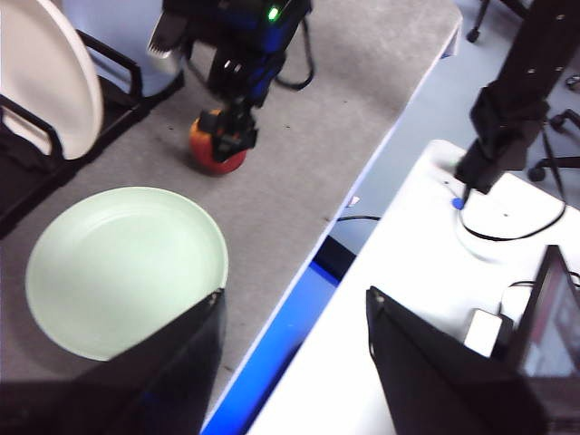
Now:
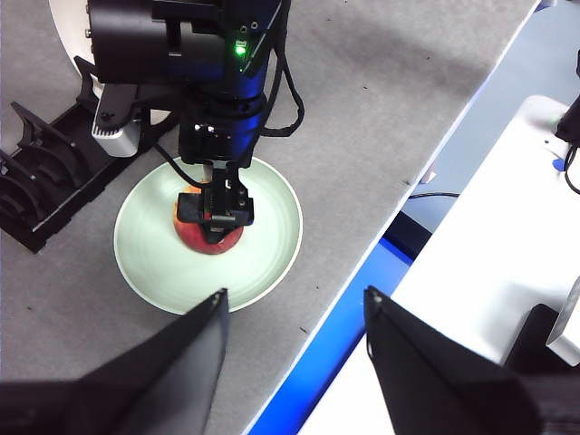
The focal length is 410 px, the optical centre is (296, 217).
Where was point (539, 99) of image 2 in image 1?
[440, 142]
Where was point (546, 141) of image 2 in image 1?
[446, 182]
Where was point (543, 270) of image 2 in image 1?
[444, 299]
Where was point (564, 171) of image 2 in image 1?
[460, 210]
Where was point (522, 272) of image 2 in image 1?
[427, 301]
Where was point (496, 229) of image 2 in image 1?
[404, 262]
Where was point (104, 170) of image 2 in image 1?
[16, 208]
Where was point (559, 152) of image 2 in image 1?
[457, 192]
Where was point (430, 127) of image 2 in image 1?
[348, 166]
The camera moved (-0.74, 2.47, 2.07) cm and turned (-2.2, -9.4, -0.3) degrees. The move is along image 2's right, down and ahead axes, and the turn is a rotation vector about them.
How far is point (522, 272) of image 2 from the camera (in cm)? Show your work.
In image 1: (427, 301)
Lens distortion: small
With the camera's turn undone = (427, 301) rotated by (2.2, 9.4, 0.3) degrees = (504, 291)
Parallax in y = 291 - 272 = 19 px
Pixels from centre = 291 - 217 = 74 px
Depth = (focal length * move down - pixels from centre * move ahead) / parallax = (410 * 2.47 - 74 * 2.07) / 19 = (1012.7 - 153.18) / 19 = 859.52 / 19 = 45.2 cm
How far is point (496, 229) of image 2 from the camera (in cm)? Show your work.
In image 1: (404, 262)
Lens distortion: small
With the camera's turn undone = (404, 262) rotated by (2.2, 9.4, 0.3) degrees = (479, 249)
Parallax in y = 249 - 229 = 20 px
Pixels from centre = 249 - 217 = 32 px
Depth = (focal length * move down - pixels from centre * move ahead) / parallax = (410 * 2.47 - 32 * 2.07) / 20 = (1012.7 - 66.24) / 20 = 946.46 / 20 = 47.3 cm
